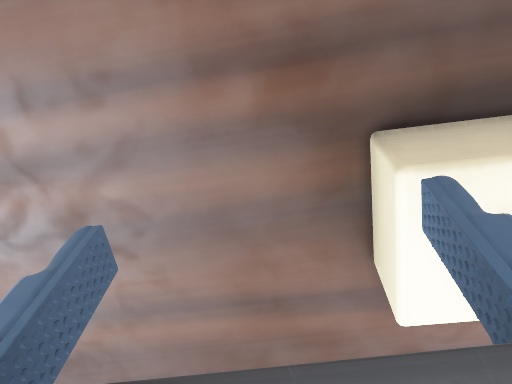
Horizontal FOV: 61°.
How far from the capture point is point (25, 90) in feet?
0.703

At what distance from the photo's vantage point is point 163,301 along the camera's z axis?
0.870ft

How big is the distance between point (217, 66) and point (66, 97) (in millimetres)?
78

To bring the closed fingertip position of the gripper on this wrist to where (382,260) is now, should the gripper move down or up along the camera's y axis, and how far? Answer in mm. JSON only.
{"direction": "down", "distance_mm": 22}

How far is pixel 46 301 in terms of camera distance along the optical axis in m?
0.116

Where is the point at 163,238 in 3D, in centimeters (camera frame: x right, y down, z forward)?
(-5.3, 2.7, 24.7)

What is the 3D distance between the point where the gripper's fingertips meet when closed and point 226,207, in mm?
86

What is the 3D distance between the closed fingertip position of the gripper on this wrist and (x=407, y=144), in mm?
82

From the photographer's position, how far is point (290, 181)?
229 millimetres

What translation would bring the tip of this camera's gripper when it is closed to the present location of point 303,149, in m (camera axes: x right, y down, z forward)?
(0.023, -0.034, 0.069)

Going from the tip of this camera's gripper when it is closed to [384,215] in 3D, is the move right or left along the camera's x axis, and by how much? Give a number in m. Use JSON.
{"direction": "right", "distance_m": 0.058}

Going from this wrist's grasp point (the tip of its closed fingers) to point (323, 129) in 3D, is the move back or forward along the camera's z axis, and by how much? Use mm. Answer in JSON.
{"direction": "forward", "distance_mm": 64}

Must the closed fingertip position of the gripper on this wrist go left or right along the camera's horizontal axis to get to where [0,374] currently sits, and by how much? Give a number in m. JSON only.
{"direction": "left", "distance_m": 0.059}

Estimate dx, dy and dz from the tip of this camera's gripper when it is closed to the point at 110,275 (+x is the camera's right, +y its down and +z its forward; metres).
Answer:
(-0.053, 0.017, 0.001)

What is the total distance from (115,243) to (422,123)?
0.589 feet

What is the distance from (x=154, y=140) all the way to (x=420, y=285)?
145mm

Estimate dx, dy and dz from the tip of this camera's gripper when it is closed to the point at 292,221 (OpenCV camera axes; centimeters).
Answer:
(1.9, 0.4, 8.7)

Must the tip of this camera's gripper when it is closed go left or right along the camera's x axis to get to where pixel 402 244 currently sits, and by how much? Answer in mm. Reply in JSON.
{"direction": "right", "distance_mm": 60}

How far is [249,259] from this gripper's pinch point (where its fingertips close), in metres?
0.102

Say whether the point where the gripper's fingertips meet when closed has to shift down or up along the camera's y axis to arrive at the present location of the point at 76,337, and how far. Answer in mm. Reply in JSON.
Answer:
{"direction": "down", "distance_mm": 31}
